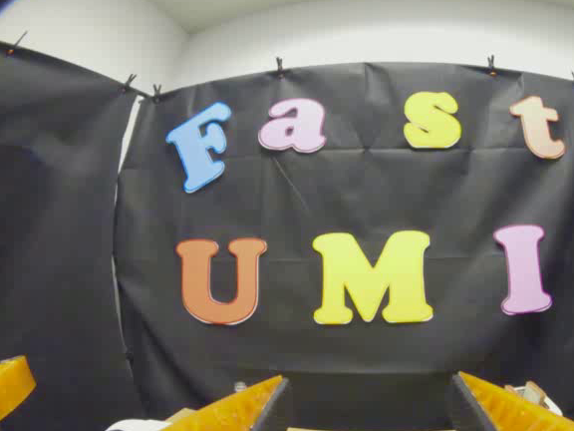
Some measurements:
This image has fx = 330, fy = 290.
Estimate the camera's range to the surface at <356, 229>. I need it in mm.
995 millimetres
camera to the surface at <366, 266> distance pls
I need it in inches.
37.3 inches
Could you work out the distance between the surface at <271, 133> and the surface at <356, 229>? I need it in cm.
50.4 centimetres
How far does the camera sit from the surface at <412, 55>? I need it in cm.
122.6 centimetres
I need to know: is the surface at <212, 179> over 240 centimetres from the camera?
no
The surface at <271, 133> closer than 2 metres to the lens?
yes
